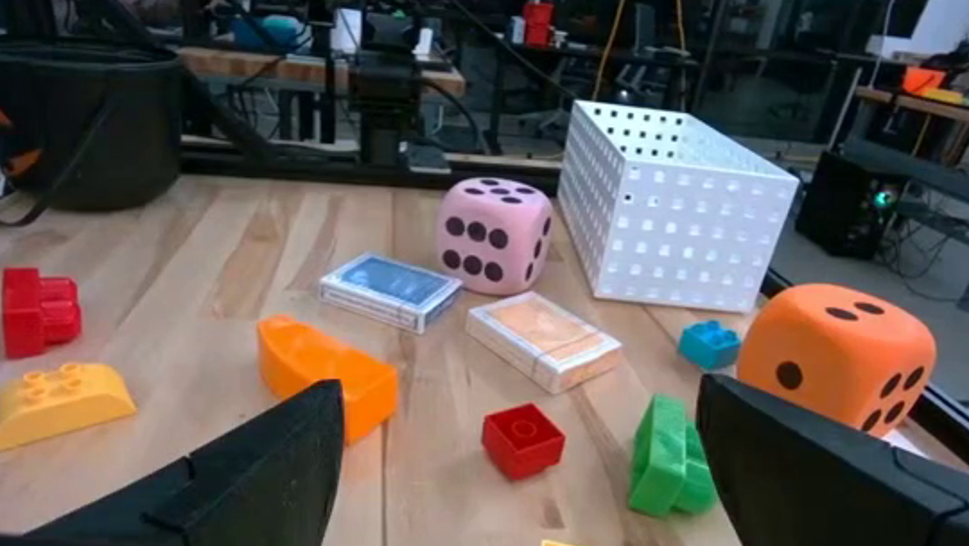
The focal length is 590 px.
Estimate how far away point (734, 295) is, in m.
0.502
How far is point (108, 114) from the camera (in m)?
0.497
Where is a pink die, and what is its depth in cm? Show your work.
Pixel: (492, 236)
Edges: (480, 292), (503, 179)
Apparent size = √((503 - 480)² + (292 - 179)²) = 115 px
Actual size ≈ 9.8 cm
Depth = focal length · actual size / apparent size = 590 · 9.8 / 115 = 50.3 cm
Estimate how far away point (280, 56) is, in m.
1.578
